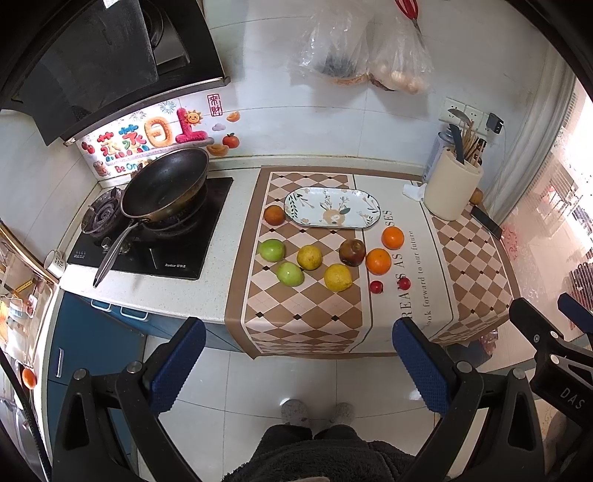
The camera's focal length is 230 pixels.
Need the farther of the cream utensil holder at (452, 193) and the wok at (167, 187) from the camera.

wok

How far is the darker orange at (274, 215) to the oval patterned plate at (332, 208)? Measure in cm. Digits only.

17.5

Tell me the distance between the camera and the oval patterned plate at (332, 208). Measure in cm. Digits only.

65.4

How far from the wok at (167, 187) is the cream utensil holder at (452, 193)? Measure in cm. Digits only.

91.0

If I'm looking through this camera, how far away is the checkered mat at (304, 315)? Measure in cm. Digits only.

48.5

